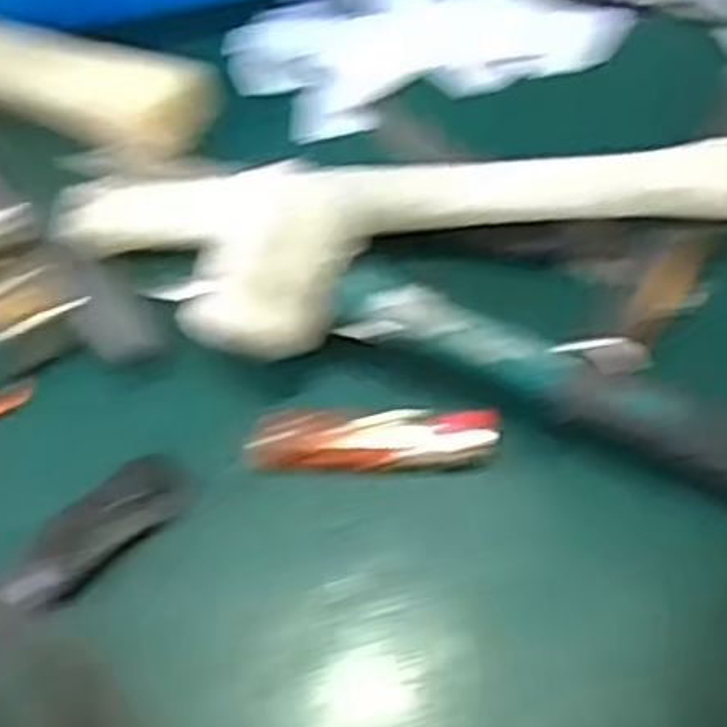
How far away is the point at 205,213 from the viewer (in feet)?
1.412

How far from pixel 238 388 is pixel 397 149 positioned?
0.491 ft

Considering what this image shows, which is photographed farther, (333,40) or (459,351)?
(333,40)

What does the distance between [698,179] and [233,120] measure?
0.773 ft

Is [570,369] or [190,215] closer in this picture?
[570,369]

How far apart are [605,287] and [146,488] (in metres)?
0.212

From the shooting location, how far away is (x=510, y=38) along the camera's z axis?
0.542 meters

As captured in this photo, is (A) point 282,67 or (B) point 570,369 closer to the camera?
(B) point 570,369

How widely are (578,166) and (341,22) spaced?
0.604 feet

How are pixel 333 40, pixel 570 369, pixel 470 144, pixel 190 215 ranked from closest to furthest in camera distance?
pixel 570 369 → pixel 190 215 → pixel 470 144 → pixel 333 40

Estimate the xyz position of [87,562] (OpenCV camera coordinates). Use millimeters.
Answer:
(-105, 76, 383)

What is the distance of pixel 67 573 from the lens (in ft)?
1.244

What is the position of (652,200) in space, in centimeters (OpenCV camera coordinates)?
(12.4, -7.0, 43.4)

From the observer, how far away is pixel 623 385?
1.287 ft

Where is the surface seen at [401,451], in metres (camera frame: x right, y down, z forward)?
(0.015, 0.035, 0.404)

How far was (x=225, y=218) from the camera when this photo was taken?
0.425 metres

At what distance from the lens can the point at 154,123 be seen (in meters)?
0.501

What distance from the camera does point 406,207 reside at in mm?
429

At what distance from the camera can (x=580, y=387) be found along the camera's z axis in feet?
1.282

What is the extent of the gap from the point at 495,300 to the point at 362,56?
17.5cm

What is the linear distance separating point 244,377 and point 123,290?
67mm

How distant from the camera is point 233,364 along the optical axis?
0.431m

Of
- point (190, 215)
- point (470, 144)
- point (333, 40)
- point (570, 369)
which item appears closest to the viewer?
point (570, 369)
